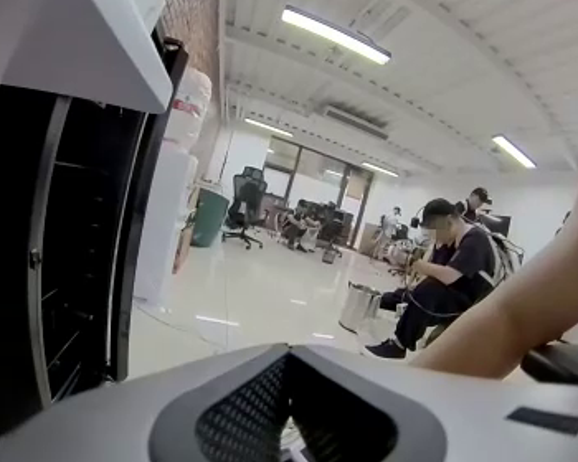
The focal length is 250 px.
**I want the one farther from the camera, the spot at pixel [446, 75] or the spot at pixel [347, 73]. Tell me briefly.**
The spot at pixel [347, 73].

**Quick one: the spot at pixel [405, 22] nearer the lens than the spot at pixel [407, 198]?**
yes

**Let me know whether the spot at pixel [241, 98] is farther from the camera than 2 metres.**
yes

